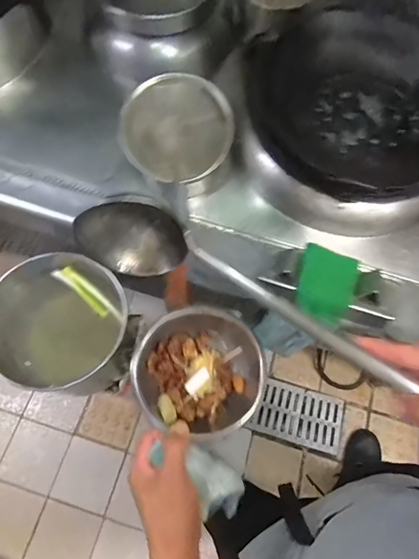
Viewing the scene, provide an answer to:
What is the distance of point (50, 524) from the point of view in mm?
1152

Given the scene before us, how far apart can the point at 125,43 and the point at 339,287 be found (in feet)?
2.549

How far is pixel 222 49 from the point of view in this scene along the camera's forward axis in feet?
3.201

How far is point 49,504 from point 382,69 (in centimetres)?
155.4

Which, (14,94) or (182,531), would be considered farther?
(14,94)

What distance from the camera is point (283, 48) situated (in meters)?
0.753

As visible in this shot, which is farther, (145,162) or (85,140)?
(85,140)

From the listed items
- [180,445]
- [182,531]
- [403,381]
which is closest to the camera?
[403,381]

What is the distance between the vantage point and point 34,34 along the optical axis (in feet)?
3.044

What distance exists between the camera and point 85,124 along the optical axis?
943 mm

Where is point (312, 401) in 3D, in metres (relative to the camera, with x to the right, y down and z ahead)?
(0.386, 0.457, 1.332)

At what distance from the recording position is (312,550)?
41.8 centimetres

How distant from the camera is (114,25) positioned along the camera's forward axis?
842mm

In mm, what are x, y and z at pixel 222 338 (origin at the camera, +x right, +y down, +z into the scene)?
(19, 86, 513)

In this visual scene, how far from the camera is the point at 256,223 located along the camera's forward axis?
33.07 inches

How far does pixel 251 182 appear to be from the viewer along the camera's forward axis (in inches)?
31.81

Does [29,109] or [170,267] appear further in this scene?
[29,109]

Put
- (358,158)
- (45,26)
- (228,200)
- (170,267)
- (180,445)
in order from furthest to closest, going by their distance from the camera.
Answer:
1. (45,26)
2. (228,200)
3. (358,158)
4. (170,267)
5. (180,445)

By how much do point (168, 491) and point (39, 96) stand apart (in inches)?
36.90

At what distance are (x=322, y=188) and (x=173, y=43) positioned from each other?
23.82 inches

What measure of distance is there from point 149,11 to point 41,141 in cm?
44.0

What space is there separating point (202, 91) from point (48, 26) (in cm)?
49.9

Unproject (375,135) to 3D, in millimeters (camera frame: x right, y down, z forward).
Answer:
(365, -317, 785)
